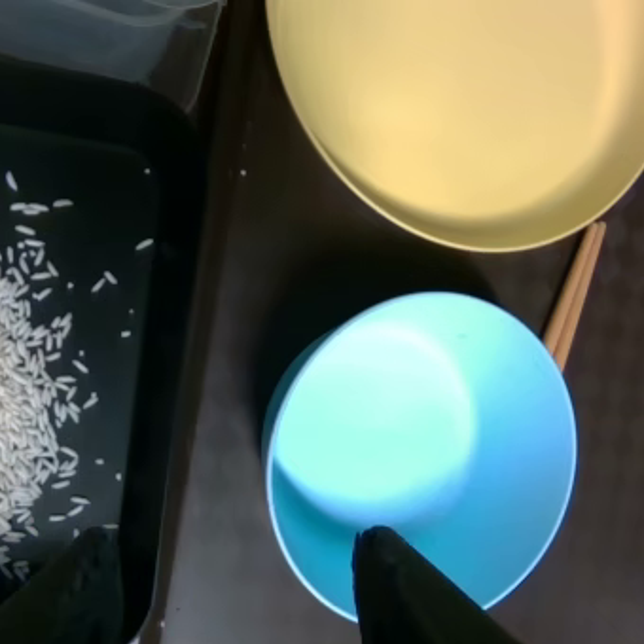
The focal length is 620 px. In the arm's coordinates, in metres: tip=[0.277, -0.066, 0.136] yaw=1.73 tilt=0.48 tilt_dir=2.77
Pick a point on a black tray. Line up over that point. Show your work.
Black tray: pixel (95, 141)
Going straight down, the gripper lands at: (133, 412)
Gap right in the picture ≈ -0.014 m
Gap up in the picture ≈ 0.100 m
Picture right, in the arm's axes = (cos(yaw), sin(yaw)) = (cos(1.73), sin(1.73)) = (-0.159, 0.987)
Picture up, in the arm's axes = (-sin(yaw), cos(yaw)) = (-0.987, -0.159)
Move = gap right · picture right + gap up · picture up = -0.014 · (-0.159, 0.987) + 0.100 · (-0.987, -0.159) = (-0.096, -0.030) m
New position = tip + move = (0.277, -0.066) + (-0.096, -0.030) = (0.181, -0.096) m
Length of the move = √((-0.096)² + (-0.030)²) = 0.101 m
Already lined up (within 0.02 m)? 0.101 ≥ 0.02, so no
